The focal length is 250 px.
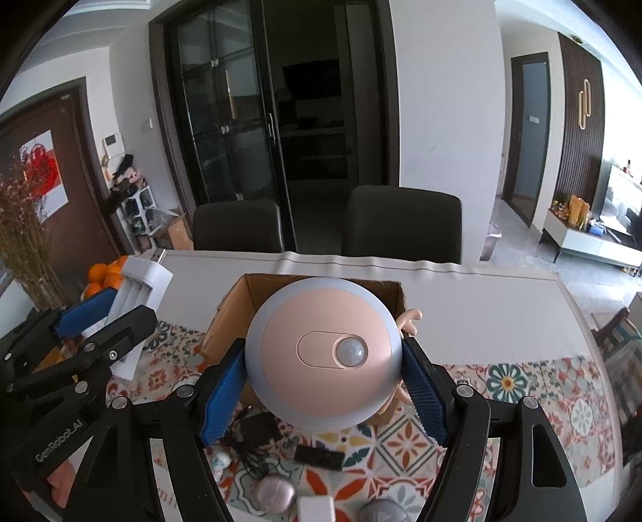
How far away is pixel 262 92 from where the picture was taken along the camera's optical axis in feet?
3.76

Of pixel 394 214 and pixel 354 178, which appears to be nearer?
pixel 394 214

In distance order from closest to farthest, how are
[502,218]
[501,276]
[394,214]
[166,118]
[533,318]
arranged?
[533,318] → [501,276] → [394,214] → [166,118] → [502,218]

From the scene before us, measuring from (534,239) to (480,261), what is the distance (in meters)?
1.12

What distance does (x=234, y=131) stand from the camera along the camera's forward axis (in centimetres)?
136.4

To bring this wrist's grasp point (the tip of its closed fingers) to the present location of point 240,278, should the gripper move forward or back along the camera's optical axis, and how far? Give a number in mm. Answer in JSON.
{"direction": "forward", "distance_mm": 226}

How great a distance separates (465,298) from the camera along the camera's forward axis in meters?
0.49

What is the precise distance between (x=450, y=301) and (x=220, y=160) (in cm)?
170.3

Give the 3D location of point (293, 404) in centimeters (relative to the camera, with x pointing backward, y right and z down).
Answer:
(-8.9, -1.2, 5.1)

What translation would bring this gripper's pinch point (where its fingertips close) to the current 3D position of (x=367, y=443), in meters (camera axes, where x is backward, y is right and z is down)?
(-0.160, 0.060, 0.200)

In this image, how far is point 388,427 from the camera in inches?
12.04

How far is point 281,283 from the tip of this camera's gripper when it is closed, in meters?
0.24

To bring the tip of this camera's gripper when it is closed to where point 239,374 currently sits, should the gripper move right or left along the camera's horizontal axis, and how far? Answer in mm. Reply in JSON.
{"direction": "left", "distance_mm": 38}

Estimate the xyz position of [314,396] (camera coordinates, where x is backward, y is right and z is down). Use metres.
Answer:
(-0.088, -0.004, 0.046)

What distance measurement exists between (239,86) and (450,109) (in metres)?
1.25

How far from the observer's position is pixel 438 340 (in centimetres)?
41.4

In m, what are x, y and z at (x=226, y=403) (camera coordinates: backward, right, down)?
(-0.081, -0.038, 0.049)

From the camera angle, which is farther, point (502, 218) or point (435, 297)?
point (502, 218)

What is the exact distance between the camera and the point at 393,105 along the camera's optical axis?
1004 mm

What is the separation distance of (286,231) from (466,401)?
5.814 ft

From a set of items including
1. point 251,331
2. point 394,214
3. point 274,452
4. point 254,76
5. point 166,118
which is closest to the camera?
point 251,331

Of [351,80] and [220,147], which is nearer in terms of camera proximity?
[351,80]

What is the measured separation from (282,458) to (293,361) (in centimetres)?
29.7

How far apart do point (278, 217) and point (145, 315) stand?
0.62 meters

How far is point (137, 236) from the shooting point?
166.6 centimetres

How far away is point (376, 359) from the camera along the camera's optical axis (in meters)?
0.09

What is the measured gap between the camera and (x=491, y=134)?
0.95 m
